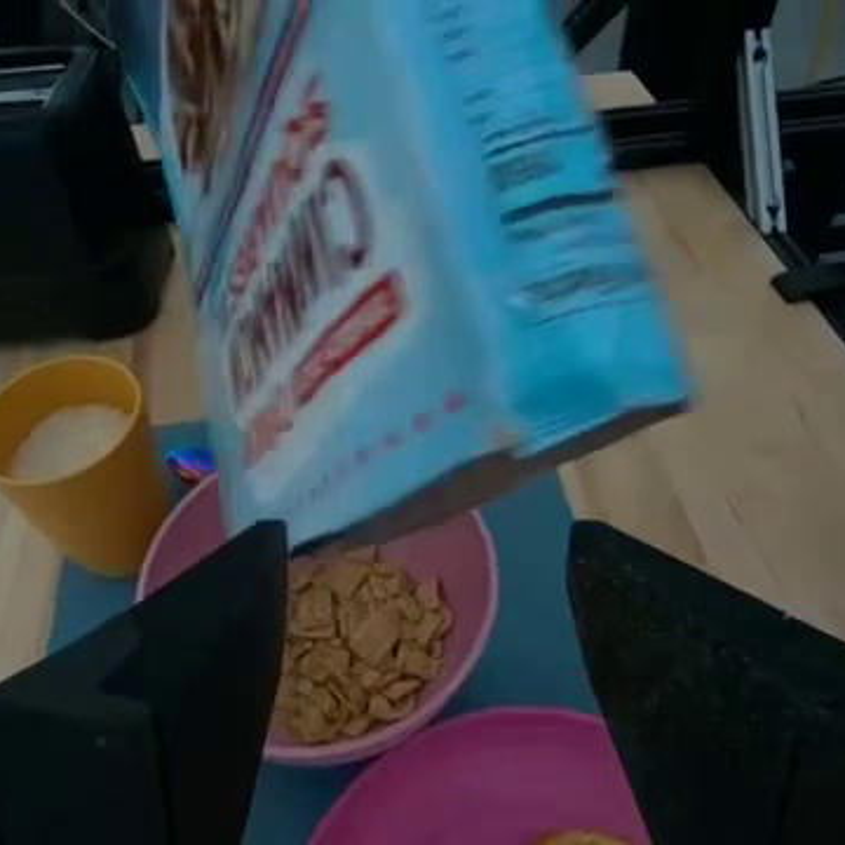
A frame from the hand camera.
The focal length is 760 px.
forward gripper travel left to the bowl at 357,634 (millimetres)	202
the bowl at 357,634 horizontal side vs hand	left
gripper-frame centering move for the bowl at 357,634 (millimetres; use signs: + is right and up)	-18, -154
